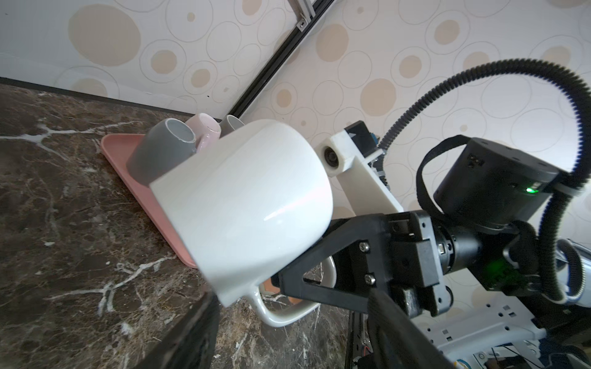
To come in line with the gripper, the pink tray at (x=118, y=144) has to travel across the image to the right.
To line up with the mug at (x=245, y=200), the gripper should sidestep left.
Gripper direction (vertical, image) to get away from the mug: down.
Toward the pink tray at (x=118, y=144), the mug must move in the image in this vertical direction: up.
